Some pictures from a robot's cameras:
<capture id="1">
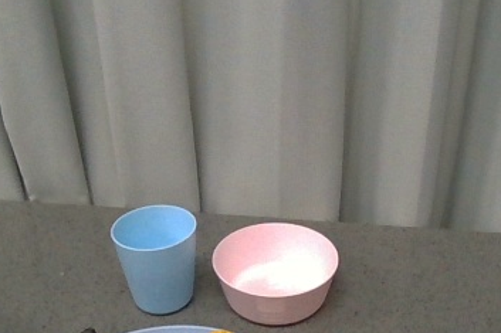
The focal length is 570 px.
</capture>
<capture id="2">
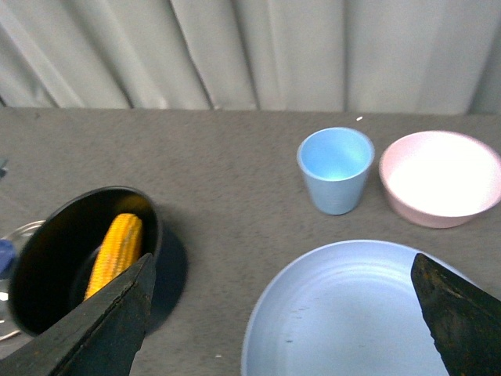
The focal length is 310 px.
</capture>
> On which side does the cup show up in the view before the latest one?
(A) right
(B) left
B
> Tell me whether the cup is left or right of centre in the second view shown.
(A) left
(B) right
B
